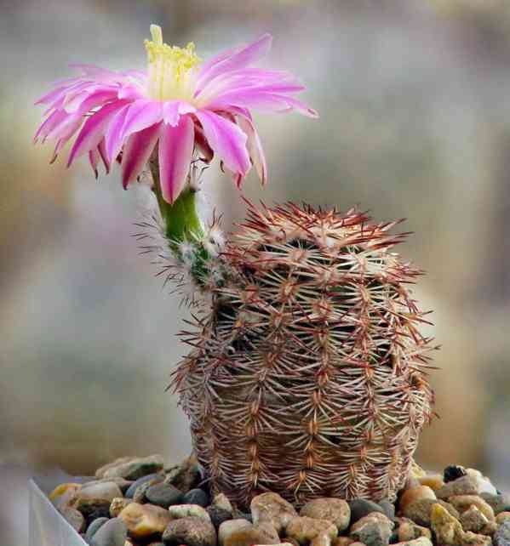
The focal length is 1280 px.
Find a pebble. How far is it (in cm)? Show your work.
Pixel: (132, 468)
Opposite edges: (95, 474), (163, 463)
Apparent size = sqrt((163 - 95)^2 + (474 - 463)^2) = 69 px
Physical size: about 1.8 cm
Distance from the camera = focal length * physical size / apparent size = 1280 * 1.8 / 69 = 33.4 cm
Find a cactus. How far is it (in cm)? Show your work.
Pixel: (308, 360)
Opposite edges: (295, 503), (323, 212)
Apparent size = sqrt((323 - 295)^2 + (503 - 212)^2) = 292 px
Physical size: about 6.6 cm
Distance from the camera = focal length * physical size / apparent size = 1280 * 6.6 / 292 = 28.9 cm
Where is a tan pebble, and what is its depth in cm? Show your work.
Pixel: (145, 519)
Opposite edges: (118, 516), (171, 520)
Apparent size = sqrt((171 - 118)^2 + (520 - 516)^2) = 53 px
Physical size: about 1.2 cm
Distance from the camera = focal length * physical size / apparent size = 1280 * 1.2 / 53 = 29.0 cm
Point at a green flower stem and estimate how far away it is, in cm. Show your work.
Pixel: (176, 211)
Opposite edges: (152, 154), (189, 237)
Apparent size = sqrt((189 - 152)^2 + (237 - 154)^2) = 91 px
Physical size: about 2.1 cm
Distance from the camera = focal length * physical size / apparent size = 1280 * 2.1 / 91 = 29.5 cm
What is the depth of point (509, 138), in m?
0.375
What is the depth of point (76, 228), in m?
0.358
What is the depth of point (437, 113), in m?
0.371
